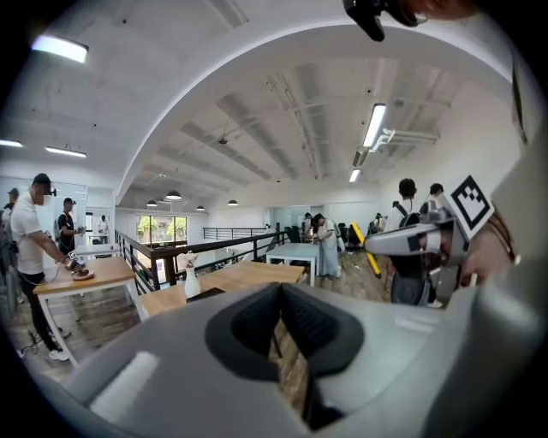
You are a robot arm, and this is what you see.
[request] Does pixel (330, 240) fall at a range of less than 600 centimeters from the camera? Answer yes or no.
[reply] yes
